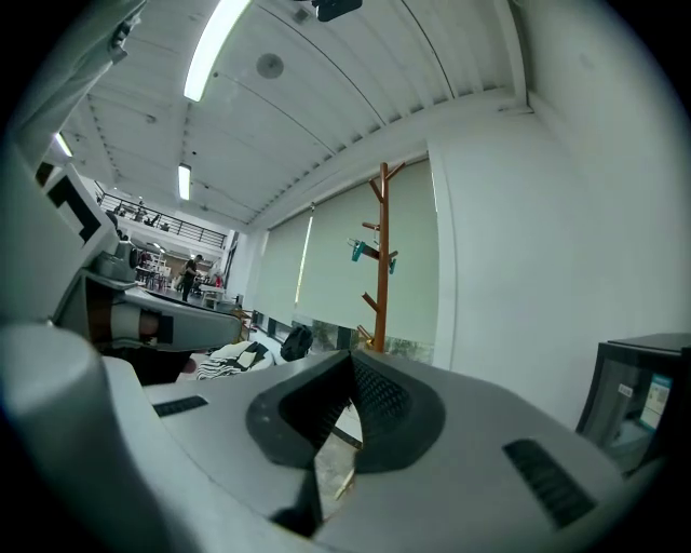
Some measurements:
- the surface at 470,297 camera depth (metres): 0.743
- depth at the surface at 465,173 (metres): 0.853
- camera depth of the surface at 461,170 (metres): 0.876
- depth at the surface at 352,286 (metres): 1.551
